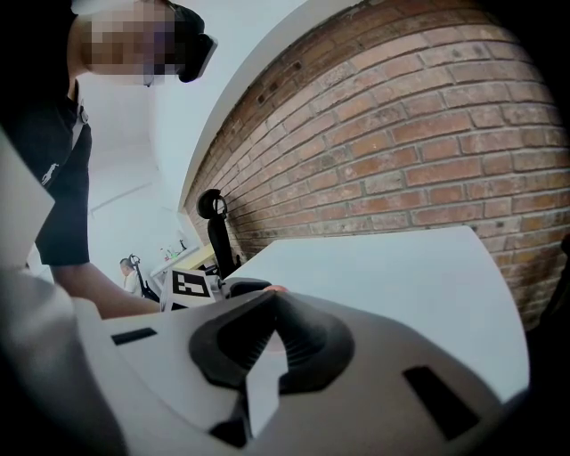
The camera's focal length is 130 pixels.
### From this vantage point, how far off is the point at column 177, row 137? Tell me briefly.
72.5 centimetres or so.

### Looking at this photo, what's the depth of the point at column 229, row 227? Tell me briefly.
About 106.7 centimetres.

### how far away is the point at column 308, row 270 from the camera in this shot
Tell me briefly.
39.3 centimetres from the camera.

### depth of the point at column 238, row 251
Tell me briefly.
Approximately 116.4 centimetres.

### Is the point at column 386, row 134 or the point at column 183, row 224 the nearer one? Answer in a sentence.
The point at column 386, row 134 is the nearer one.

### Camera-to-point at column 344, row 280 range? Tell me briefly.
Looks like 29.5 centimetres.

